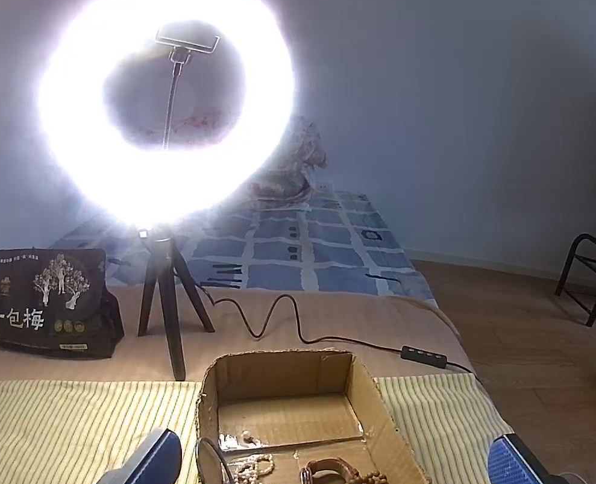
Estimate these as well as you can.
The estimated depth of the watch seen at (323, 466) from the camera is 12 in.
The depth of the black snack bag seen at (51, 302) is 17 in.
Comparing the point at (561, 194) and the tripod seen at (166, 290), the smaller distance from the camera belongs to the tripod seen at (166, 290).
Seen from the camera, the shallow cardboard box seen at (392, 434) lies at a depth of 12 in.
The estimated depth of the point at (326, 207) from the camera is 54 in.
